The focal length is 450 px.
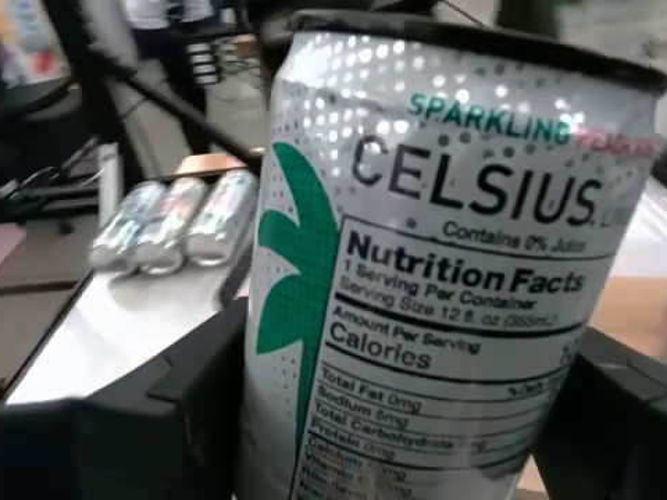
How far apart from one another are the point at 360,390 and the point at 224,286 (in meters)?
0.47

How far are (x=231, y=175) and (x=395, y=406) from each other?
0.61m

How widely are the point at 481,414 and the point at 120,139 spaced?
68.4cm

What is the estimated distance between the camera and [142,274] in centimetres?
55.6

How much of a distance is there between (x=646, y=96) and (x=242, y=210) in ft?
1.81

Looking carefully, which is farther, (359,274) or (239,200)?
(239,200)

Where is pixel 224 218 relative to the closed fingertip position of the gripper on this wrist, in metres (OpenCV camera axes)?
(-0.143, -0.056, 0.437)

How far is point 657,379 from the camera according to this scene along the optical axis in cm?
6.5

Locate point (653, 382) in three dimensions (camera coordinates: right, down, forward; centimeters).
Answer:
(4.6, 1.9, 6.4)

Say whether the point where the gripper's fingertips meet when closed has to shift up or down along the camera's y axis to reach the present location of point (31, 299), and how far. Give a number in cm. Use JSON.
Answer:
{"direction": "down", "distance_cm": 19.0}

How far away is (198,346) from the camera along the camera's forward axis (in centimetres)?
7.9

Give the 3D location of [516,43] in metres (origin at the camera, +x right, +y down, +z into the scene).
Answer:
(0.019, -0.022, 0.047)

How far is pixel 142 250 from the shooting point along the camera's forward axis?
52.0 cm

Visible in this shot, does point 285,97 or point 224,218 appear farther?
point 224,218

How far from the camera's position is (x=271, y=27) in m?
0.22

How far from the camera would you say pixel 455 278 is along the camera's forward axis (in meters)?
0.06

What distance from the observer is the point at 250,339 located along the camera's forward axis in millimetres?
75

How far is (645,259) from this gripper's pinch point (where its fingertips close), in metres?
0.47

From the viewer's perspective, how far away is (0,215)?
70.0cm

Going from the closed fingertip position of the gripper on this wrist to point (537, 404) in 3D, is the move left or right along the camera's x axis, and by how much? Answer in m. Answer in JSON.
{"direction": "right", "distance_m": 0.019}

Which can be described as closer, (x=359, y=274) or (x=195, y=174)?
(x=359, y=274)

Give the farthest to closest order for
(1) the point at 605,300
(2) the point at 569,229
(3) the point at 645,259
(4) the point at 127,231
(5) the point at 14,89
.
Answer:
(5) the point at 14,89 → (4) the point at 127,231 → (3) the point at 645,259 → (1) the point at 605,300 → (2) the point at 569,229

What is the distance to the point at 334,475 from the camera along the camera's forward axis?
67 millimetres

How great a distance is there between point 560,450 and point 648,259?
478mm

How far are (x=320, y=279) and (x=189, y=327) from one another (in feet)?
1.45

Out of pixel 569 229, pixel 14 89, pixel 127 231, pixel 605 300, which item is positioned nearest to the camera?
pixel 569 229

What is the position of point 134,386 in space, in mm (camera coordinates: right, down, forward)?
(-29, 20, 65)
